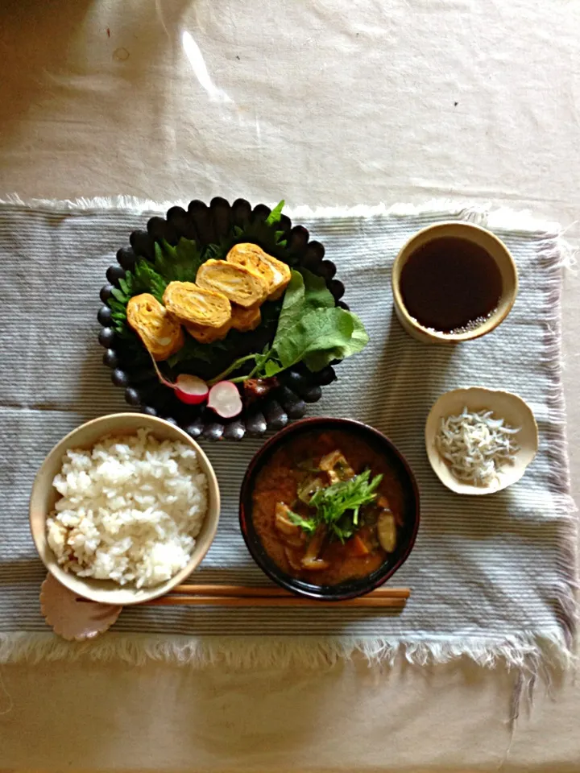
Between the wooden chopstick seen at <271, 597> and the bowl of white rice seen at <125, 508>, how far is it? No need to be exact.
0.12 meters
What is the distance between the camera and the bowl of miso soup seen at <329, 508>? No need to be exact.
0.62 meters
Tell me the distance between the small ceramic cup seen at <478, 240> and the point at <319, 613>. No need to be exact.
0.27 meters
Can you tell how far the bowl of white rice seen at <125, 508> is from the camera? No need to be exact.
0.63 meters
